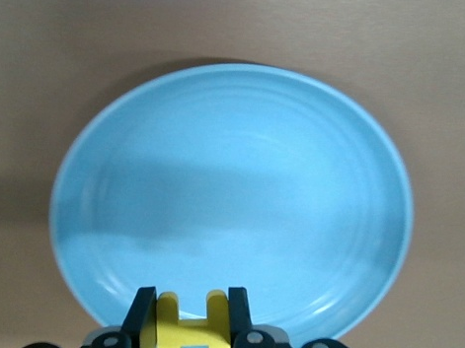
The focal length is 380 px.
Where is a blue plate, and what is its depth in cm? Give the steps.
Pixel: (222, 175)
Opposite edges: (56, 180), (410, 223)
Span in the image = √((410 - 56)² + (223 - 180)²) = 357 px
True span ≈ 18.7 cm
Depth = focal length · true span / span in the image = 380 · 18.7 / 357 = 19.9 cm
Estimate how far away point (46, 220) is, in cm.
23.1
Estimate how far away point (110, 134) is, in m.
0.196
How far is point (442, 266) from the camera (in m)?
0.249
